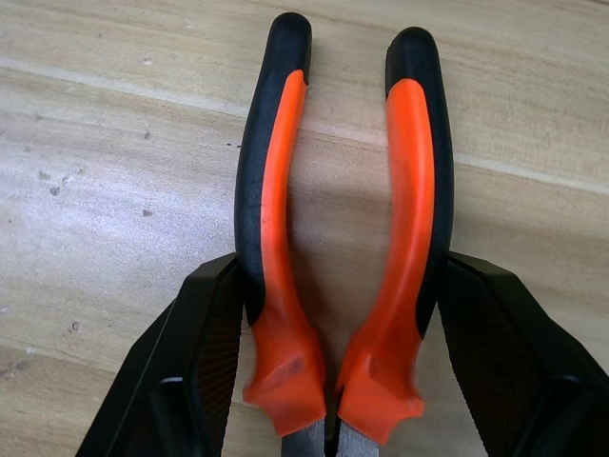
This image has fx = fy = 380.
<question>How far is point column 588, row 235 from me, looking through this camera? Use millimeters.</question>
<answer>110 mm, roughly.</answer>
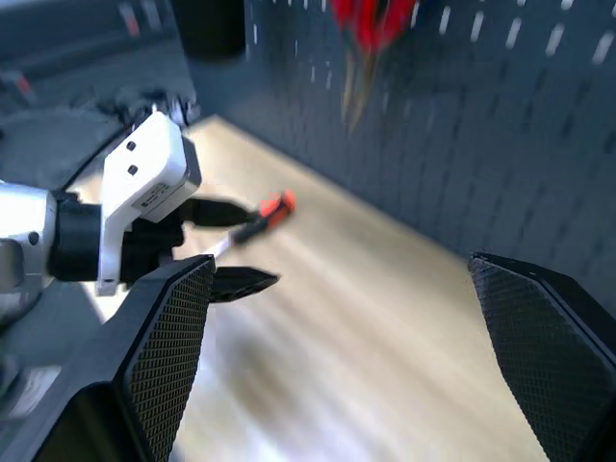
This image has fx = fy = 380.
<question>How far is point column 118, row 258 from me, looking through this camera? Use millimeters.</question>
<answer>216 mm, roughly.</answer>
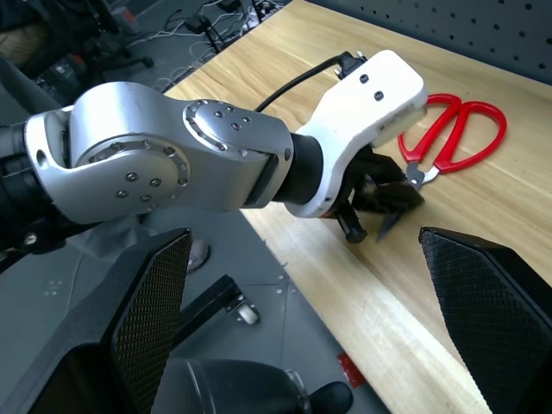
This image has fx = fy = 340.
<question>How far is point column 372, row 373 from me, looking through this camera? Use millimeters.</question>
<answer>234 mm, roughly.</answer>
